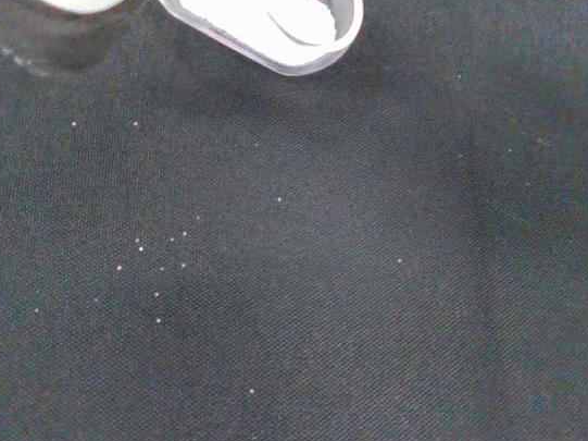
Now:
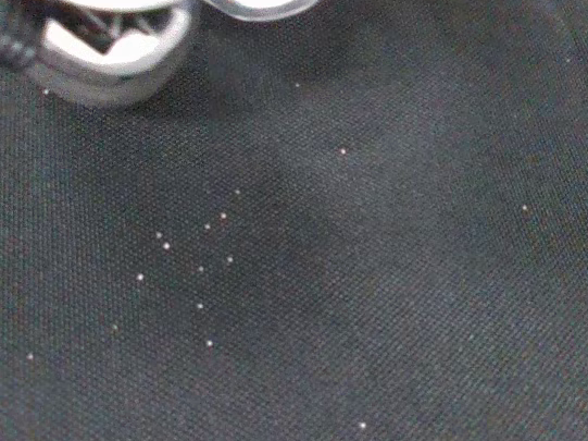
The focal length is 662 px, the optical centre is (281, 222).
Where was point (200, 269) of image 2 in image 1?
[162, 269]
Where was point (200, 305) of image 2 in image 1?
[157, 294]
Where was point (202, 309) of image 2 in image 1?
[158, 297]
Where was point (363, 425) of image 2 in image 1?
[252, 392]
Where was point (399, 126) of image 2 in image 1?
[324, 187]
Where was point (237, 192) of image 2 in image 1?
[198, 217]
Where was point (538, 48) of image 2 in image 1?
[441, 143]
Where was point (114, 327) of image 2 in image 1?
[96, 299]
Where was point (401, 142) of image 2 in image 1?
[323, 199]
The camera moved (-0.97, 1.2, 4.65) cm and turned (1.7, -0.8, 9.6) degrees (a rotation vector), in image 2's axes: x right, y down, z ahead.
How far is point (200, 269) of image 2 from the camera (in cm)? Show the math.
In image 1: (162, 269)
Lens distortion: small
Without the rotation = (162, 269) rotated by (-1.7, 0.8, -9.6) degrees = (182, 307)
Parallax in y = 307 - 269 = 38 px
Pixels from centre = 307 - 222 = 85 px
Depth = (focal length · move down - pixels from centre · move ahead) / parallax = (662 · 1.2 - 85 · 4.65) / 38 = (794.4 - 395.25) / 38 = 399.15 / 38 = 10.5 cm
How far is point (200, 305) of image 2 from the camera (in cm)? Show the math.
In image 1: (157, 294)
Lens distortion: small
Without the rotation = (157, 294) rotated by (-1.7, 0.8, -9.6) degrees = (181, 333)
Parallax in y = 333 - 305 = 28 px
Pixels from centre = 333 - 222 = 111 px
Depth = (focal length · move down - pixels from centre · move ahead) / parallax = (662 · 1.2 - 111 · 4.65) / 28 = (794.4 - 516.15) / 28 = 278.25 / 28 = 9.9 cm
